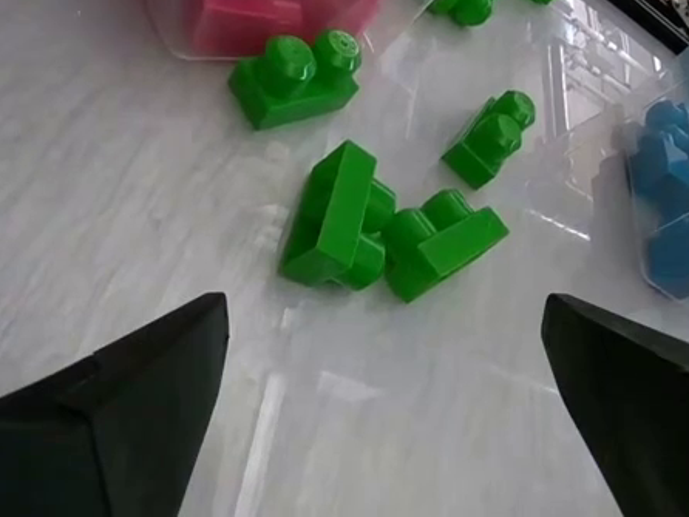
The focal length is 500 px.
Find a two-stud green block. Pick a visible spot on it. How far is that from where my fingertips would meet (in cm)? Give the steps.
Where the fingertips would meet: at (384, 326), depth ~ 10.9 cm
Two-stud green block: at (488, 141), depth ~ 29.6 cm
Forward = object depth - fingertip depth = 29.6 - 10.9 = 18.7 cm
Right of the fingertips ~ 8.0 cm
Down from the fingertips ~ -7.8 cm
Total distance = sqrt(forward**2 + right**2 + down**2) = sqrt(18.7**2 + 8.0**2 + (-7.8)**2) = 21.8 cm
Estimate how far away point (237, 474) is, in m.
0.18
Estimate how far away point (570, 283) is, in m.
0.33
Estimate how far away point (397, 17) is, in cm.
34.7
